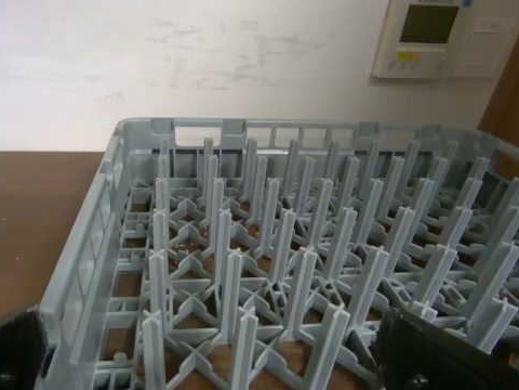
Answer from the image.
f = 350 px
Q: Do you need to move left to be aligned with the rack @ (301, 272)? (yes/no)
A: no
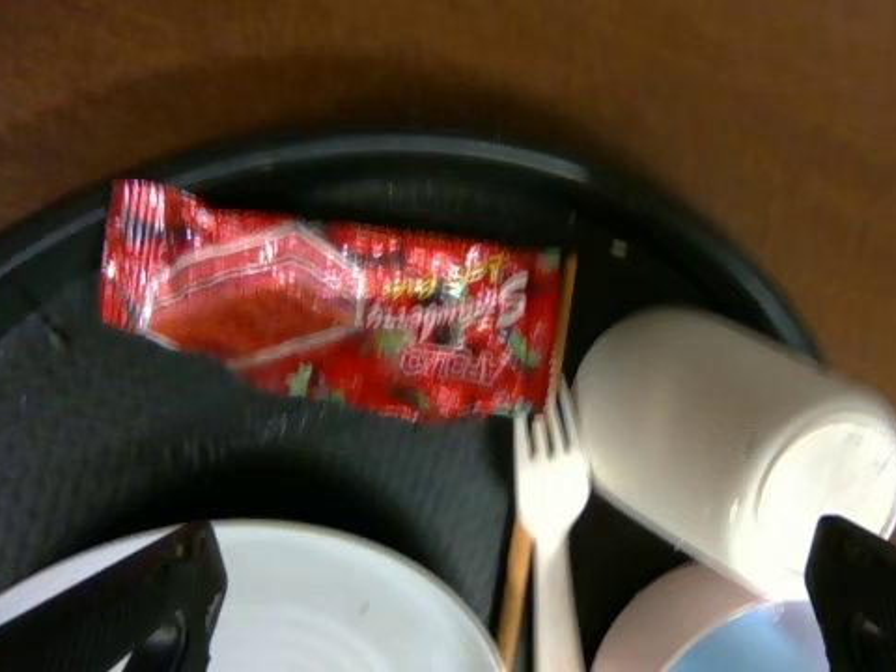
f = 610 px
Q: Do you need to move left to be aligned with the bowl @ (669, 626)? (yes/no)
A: no
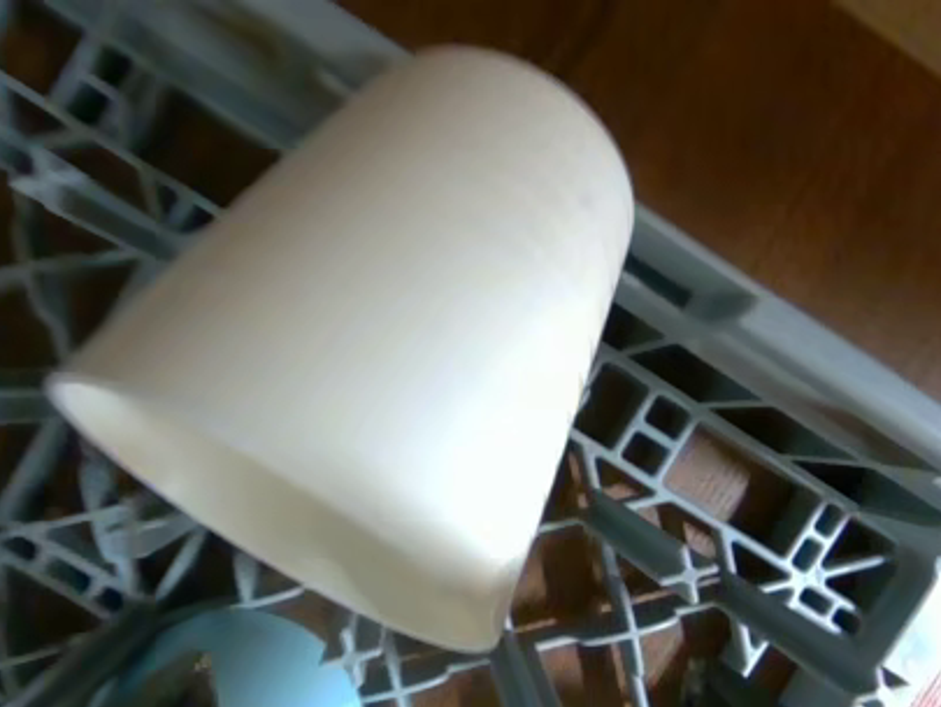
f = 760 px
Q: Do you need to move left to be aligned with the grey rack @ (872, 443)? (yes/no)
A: no
